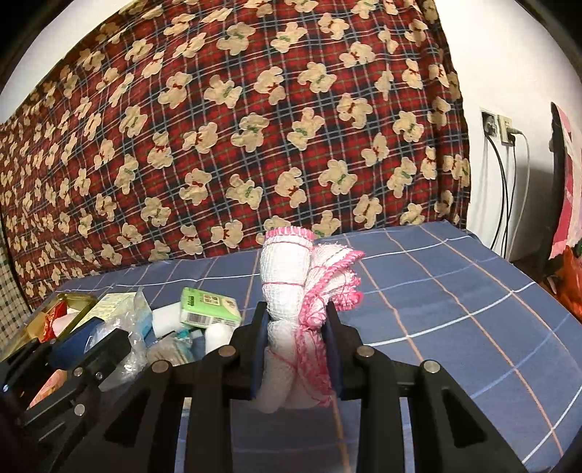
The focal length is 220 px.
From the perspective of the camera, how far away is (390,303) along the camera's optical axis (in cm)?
24.9

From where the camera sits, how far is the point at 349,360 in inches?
2.90

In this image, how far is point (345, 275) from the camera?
0.387ft

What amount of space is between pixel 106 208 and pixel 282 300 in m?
0.527

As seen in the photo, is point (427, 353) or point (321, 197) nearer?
point (427, 353)

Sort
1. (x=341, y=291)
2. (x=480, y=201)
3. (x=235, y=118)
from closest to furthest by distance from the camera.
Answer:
(x=341, y=291) → (x=235, y=118) → (x=480, y=201)

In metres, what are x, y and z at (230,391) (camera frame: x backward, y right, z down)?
(-0.064, -0.022, 0.048)

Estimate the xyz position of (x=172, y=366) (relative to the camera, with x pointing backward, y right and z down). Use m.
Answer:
(-0.067, -0.046, 0.044)

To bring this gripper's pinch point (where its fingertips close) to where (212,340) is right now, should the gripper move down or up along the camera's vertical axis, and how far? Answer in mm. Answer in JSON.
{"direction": "down", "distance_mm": 53}

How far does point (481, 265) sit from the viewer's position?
267 mm

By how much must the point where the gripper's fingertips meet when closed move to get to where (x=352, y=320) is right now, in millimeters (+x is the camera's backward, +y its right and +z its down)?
(-107, 64, 41)

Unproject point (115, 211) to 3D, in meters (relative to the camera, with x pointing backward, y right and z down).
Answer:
(-0.389, -0.410, -0.089)

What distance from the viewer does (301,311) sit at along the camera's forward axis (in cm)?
10.3

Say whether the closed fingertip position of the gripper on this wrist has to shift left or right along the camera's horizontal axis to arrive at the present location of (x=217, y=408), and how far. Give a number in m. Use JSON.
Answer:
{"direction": "left", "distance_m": 0.023}

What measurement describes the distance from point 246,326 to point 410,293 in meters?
0.238

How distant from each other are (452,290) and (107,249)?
2.361ft

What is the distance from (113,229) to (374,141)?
2.007 feet

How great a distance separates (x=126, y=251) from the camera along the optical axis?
1.437ft

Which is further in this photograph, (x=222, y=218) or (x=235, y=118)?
(x=222, y=218)

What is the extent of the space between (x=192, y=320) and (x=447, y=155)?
1.830 feet

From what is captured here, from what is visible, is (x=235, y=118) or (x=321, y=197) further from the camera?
(x=321, y=197)

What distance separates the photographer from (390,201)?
44.6 centimetres

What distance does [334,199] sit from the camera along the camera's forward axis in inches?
17.33

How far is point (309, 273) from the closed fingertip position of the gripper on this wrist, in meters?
0.032

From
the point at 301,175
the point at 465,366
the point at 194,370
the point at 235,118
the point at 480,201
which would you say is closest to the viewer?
the point at 194,370

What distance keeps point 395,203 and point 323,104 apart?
25.8 centimetres

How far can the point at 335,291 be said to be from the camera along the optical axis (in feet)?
0.370
